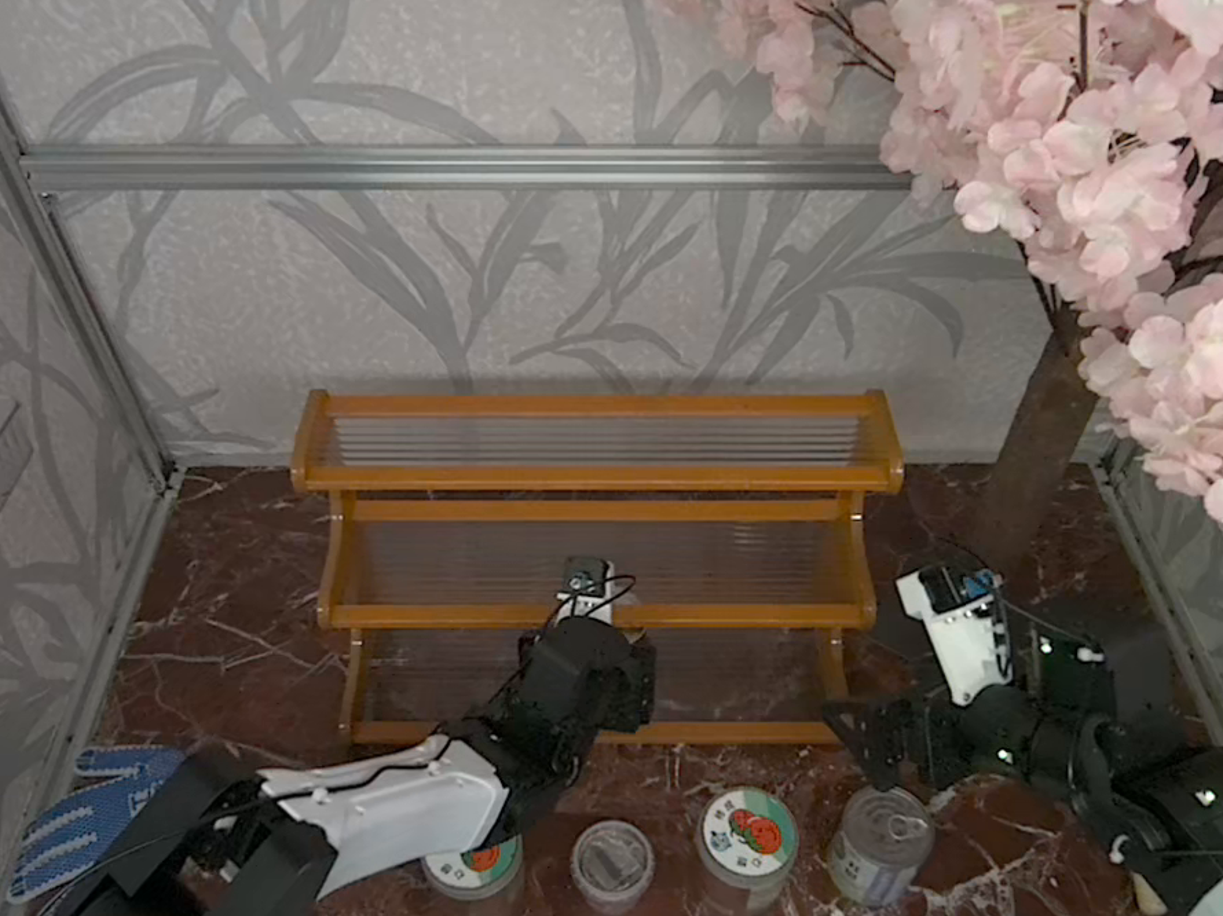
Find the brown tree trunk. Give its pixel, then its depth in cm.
(1018, 502), 91.5 cm
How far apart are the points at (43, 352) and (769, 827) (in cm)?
85.1
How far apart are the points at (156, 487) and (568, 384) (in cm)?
53.2
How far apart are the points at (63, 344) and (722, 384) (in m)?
0.727
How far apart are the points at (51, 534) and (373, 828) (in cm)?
71.4
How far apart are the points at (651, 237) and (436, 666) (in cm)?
49.6
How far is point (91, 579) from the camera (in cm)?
114.2
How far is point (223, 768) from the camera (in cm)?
50.4
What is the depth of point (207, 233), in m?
1.033
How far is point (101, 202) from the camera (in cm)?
100.5
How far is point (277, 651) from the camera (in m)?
1.062
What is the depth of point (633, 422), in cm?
122.1
